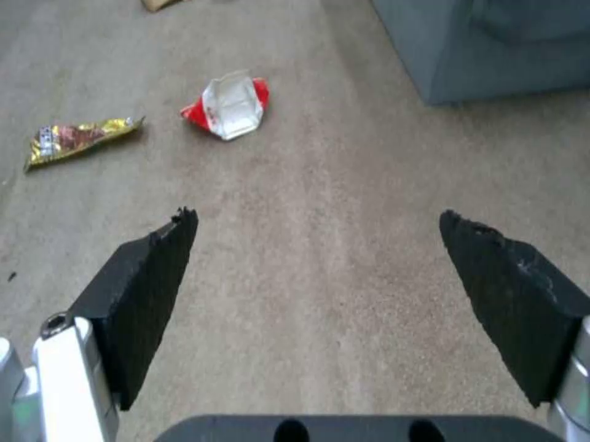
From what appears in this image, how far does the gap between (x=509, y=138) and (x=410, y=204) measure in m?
0.219

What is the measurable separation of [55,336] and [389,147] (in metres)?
0.512

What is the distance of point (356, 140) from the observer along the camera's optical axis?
52.4 cm

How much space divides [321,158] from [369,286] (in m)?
0.194

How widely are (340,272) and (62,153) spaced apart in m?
0.506

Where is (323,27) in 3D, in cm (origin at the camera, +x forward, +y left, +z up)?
(72.2, -6.9, 35.5)

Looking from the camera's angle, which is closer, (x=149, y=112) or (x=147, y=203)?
(x=147, y=203)

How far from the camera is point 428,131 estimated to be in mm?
528

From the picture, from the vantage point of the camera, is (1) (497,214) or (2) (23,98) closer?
(1) (497,214)

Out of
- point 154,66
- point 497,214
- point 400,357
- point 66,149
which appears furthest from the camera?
point 154,66

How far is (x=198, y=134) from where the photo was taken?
550 millimetres

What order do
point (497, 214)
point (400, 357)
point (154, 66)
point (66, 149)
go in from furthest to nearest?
point (154, 66), point (66, 149), point (497, 214), point (400, 357)

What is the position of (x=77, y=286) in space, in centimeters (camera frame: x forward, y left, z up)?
(40.6, 29.5, -6.4)

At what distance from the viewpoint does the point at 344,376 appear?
0.337 metres

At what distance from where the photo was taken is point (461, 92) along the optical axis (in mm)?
542

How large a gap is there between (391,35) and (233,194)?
18.10 inches

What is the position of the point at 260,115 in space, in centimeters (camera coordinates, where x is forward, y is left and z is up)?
(54.4, 6.2, 14.7)

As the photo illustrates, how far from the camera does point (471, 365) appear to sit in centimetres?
33.7

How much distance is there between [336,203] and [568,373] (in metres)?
0.386

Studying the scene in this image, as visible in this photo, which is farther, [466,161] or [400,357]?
[466,161]

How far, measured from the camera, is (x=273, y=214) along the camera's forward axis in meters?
0.453

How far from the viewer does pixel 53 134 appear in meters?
0.540

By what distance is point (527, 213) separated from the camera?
17.04 inches
